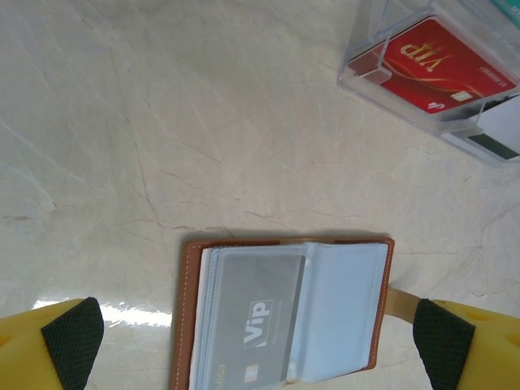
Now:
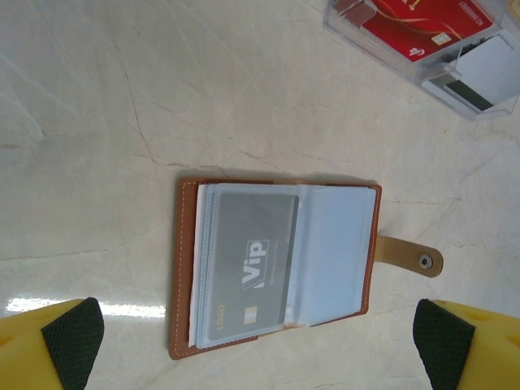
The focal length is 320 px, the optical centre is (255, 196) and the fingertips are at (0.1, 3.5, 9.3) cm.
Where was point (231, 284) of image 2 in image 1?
[232, 343]
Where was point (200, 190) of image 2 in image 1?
[204, 254]
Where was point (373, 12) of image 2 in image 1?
[389, 76]
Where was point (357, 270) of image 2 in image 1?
[365, 326]
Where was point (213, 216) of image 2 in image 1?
[216, 279]
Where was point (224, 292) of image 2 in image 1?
[225, 351]
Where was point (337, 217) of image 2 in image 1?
[345, 274]
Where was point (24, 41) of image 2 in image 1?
[40, 121]
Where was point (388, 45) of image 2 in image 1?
[406, 100]
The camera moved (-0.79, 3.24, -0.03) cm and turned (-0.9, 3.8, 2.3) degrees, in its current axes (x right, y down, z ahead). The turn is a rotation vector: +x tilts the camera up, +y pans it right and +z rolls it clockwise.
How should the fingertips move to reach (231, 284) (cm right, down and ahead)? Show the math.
In image 1: (232, 343)
Lens distortion: small
With the camera's turn undone = (232, 343) rotated by (0.9, -3.8, -2.3) degrees = (217, 339)
Shift in y = 339 − 284 = 55 px
Pixels from centre = 339 − 196 = 143 px
Depth = (focal length × move down − pixels from centre × move ahead) ÷ shift = (320 × 3.24 − 143 × (-0.03)) ÷ 55 = (1036.8 − (-4.29)) ÷ 55 = 1041.09 ÷ 55 = 18.9 cm
Right of the camera = (x − centre x) × depth ÷ focal length = (231 − 255) × 18.9 ÷ 320 = -1.4 cm
Down from the camera = (y − centre y) × depth ÷ focal length = (284 − 196) × 18.9 ÷ 320 = 5.2 cm
Offset = (right, down, depth) − fingertips = (-1.4, 5.2, 18.9) − (0.1, 3.5, 9.3) = (-1.5, 1.7, 9.6) cm
If I closed now, would that point be between the fingertips? no
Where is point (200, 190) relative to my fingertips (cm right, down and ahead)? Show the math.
In image 1: (204, 254)
Lens distortion: small
With the camera's turn undone = (204, 254) rotated by (0.9, -3.8, -2.3) degrees = (184, 252)
Shift in y = 252 − 190 = 62 px
Pixels from centre = 252 − 196 = 56 px
Depth = (focal length × move down − pixels from centre × move ahead) ÷ shift = (320 × 3.24 − 56 × (-0.03)) ÷ 62 = (1036.8 − (-1.68)) ÷ 62 = 1038.48 ÷ 62 = 16.7 cm
Right of the camera = (x − centre x) × depth ÷ focal length = (200 − 255) × 16.7 ÷ 320 = -2.9 cm
Down from the camera = (y − centre y) × depth ÷ focal length = (190 − 196) × 16.7 ÷ 320 = -0.3 cm
Offset = (right, down, depth) − fingertips = (-2.9, -0.3, 16.7) − (0.1, 3.5, 9.3) = (-3.0, -3.8, 7.4) cm
If I closed now, would that point be between the fingertips? no
